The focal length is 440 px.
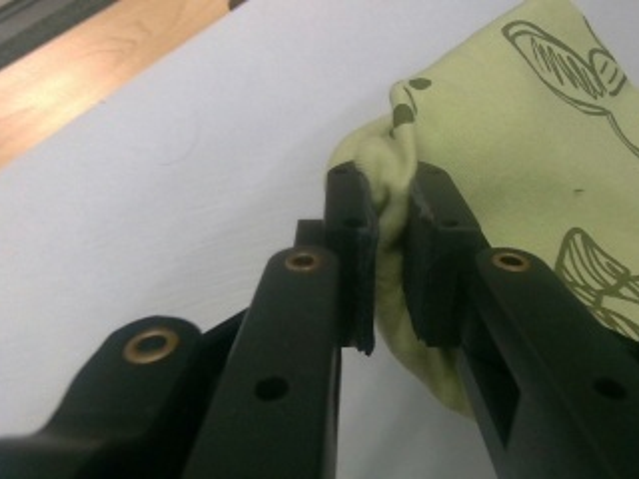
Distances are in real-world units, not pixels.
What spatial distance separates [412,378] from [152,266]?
13.1 cm

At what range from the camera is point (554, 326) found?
6.2cm

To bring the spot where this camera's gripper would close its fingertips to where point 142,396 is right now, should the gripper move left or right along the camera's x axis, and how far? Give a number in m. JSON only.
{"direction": "left", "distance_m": 0.036}

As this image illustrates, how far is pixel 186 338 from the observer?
0.224ft

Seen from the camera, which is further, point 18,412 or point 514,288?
point 18,412

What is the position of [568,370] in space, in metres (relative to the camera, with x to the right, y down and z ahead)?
(0.033, 0.017, 0.054)

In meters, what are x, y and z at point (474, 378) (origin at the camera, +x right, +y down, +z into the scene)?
(0.029, 0.026, 0.080)

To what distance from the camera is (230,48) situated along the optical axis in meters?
0.285

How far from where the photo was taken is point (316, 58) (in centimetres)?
27.7

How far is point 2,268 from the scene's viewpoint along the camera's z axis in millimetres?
216

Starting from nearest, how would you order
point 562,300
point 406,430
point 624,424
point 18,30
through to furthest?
point 624,424 < point 562,300 < point 406,430 < point 18,30

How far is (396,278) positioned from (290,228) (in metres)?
0.118

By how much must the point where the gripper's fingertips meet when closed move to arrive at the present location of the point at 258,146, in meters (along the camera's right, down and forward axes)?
(-0.047, -0.047, 0.137)

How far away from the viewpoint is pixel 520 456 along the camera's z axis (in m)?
0.063

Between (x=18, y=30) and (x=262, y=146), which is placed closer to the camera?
(x=262, y=146)

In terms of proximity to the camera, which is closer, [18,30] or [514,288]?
[514,288]

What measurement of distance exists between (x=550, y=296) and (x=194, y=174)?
20.3cm

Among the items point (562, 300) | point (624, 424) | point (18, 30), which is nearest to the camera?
point (624, 424)

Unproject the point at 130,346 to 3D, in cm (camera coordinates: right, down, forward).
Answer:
(-2.8, 1.6, 6.7)

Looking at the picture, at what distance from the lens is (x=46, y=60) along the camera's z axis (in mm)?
317

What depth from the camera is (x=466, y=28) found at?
283mm

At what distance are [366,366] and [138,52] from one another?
0.908 ft

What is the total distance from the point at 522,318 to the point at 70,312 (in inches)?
7.89

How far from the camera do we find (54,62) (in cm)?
31.6

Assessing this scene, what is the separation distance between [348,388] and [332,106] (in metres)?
0.159

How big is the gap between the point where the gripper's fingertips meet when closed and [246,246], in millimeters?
118

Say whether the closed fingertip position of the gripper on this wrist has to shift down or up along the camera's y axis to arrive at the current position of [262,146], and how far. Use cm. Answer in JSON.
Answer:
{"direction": "up", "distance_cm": 4.7}
